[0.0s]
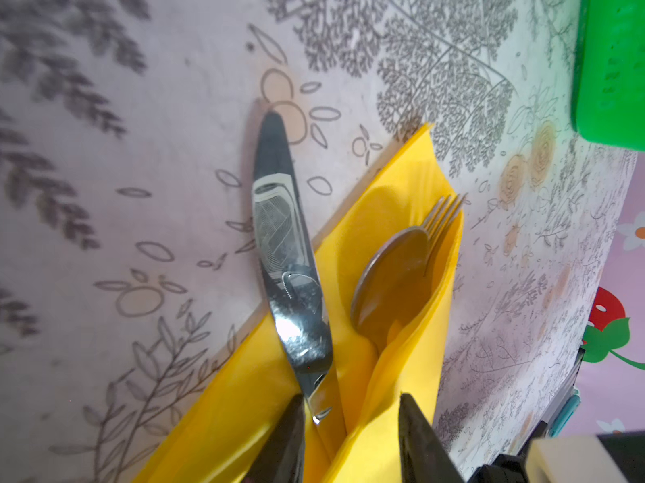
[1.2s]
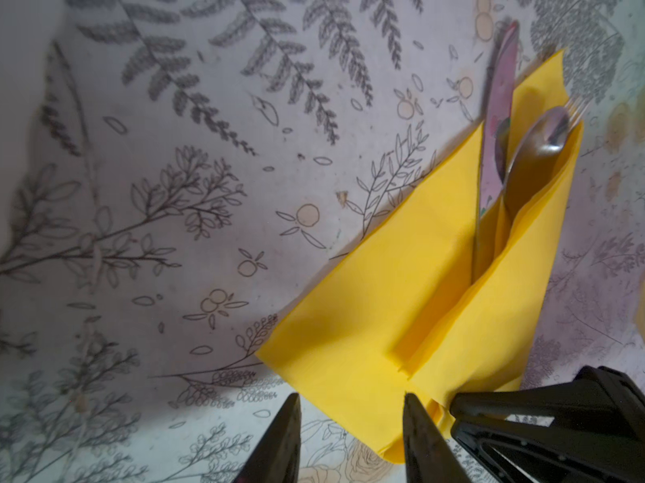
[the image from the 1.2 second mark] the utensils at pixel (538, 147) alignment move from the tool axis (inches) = right 3.6, up 2.8
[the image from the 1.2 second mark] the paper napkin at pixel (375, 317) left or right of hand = right
